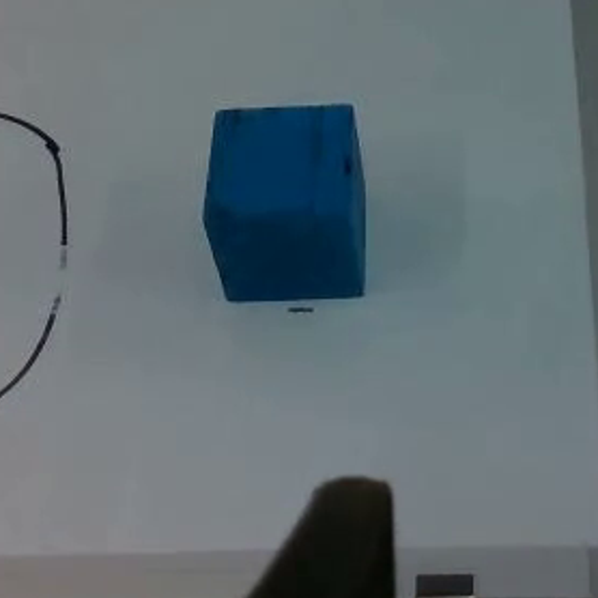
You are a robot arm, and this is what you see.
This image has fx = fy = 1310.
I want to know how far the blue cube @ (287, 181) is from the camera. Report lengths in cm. 43.0cm.
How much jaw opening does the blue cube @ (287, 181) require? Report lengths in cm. 5.1cm.
